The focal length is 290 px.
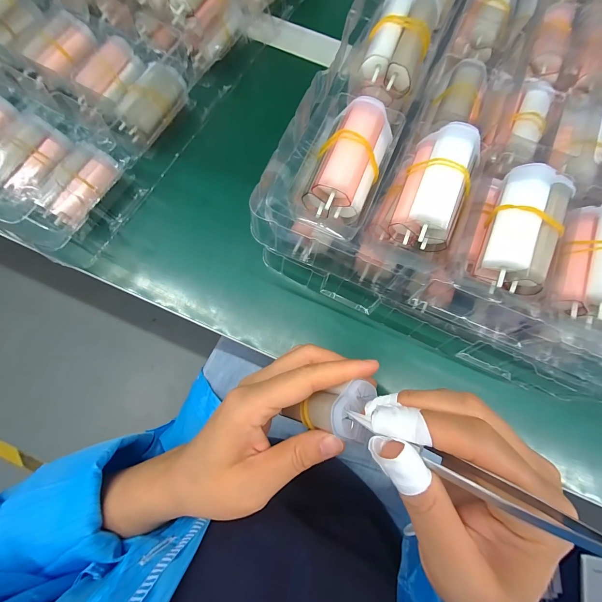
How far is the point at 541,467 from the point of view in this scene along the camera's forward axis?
131 millimetres

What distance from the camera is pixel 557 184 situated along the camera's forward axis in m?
0.160

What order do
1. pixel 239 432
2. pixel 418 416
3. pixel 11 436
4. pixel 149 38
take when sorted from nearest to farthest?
pixel 418 416, pixel 239 432, pixel 149 38, pixel 11 436

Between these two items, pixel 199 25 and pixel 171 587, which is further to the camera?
pixel 199 25

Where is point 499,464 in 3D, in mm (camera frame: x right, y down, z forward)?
(78, 64, 115)

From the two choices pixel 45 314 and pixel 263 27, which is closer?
pixel 263 27

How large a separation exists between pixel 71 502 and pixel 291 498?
0.147m

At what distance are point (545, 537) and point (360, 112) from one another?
0.710ft

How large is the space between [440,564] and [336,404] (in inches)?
3.01

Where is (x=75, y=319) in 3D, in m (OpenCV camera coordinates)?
(-0.640, 0.053, 0.837)

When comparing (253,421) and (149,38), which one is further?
(149,38)

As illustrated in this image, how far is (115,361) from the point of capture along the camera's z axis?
35.94 inches

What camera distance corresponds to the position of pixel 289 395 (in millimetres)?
164

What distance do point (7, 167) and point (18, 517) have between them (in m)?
0.248

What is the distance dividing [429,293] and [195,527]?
0.223m

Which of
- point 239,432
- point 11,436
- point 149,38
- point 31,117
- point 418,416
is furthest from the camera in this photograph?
point 11,436

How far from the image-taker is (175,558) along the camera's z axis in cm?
15.7

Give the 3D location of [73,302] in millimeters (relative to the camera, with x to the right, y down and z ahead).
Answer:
(-632, 5, 817)

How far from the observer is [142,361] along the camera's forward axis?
93.4cm

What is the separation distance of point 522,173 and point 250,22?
0.306 meters

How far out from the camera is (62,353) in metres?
0.845

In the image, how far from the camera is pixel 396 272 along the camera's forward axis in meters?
0.232

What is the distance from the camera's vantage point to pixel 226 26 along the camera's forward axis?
28.0 cm
